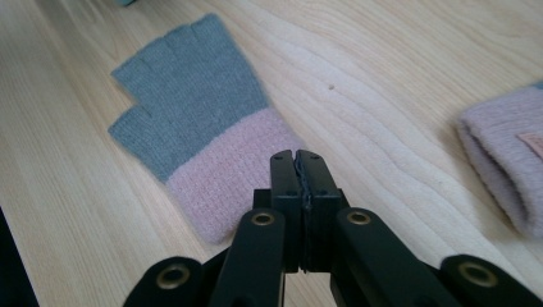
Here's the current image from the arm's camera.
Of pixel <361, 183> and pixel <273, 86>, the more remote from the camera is pixel <273, 86>.
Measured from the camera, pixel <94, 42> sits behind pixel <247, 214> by 16 cm.
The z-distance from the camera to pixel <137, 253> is 17 cm.
